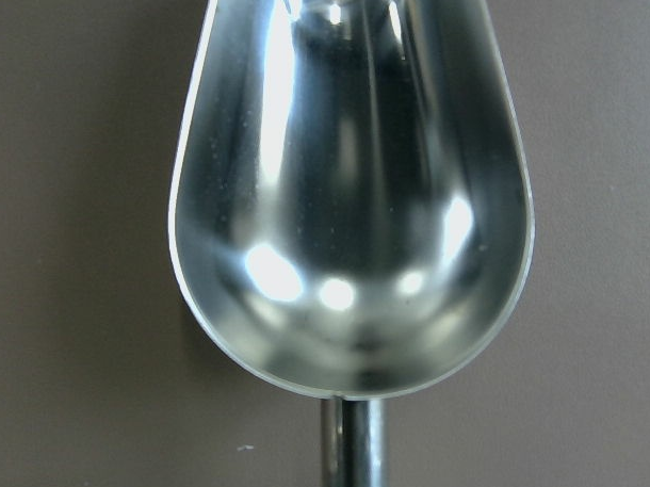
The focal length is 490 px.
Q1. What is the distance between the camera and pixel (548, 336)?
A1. 178 millimeters

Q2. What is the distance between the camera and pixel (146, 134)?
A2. 173 millimeters

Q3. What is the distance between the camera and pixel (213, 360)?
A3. 178 millimeters

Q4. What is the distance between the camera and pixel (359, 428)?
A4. 171 millimeters

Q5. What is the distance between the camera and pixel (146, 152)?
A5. 173 millimeters

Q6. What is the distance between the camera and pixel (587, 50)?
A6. 171 millimeters

